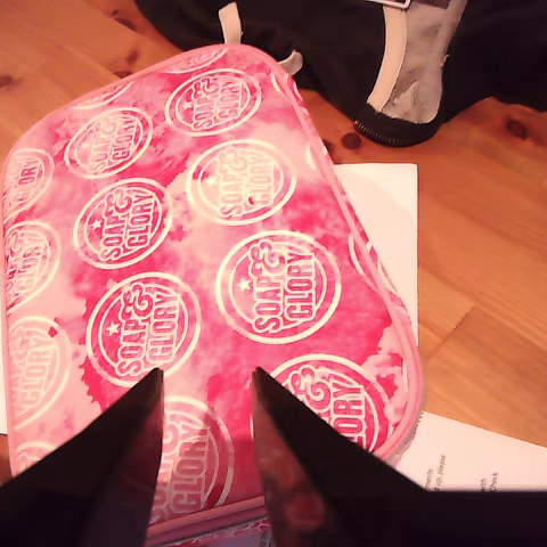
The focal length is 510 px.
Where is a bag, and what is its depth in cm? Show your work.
Pixel: (203, 252)
Endpoints: (5, 368), (363, 228)
Size in pixels = √((363 - 5)² + (368 - 228)²) = 384 px
Real size ≈ 18.0 cm
Distance = focal length × real size / size in pixels = 510 × 18.0 / 384 = 23.9 cm
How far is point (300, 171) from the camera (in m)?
0.256
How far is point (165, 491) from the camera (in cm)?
20.3
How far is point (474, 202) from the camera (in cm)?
33.2
